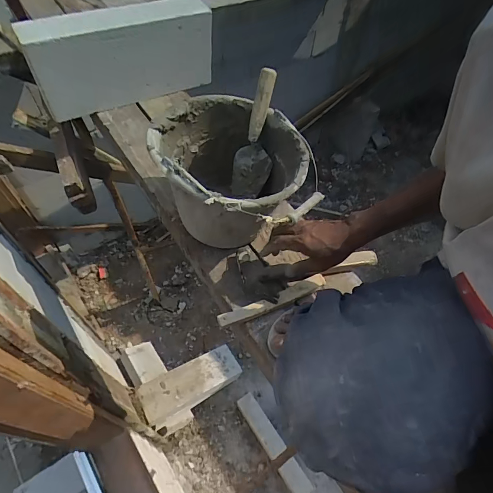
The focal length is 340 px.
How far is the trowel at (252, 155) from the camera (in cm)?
70.3
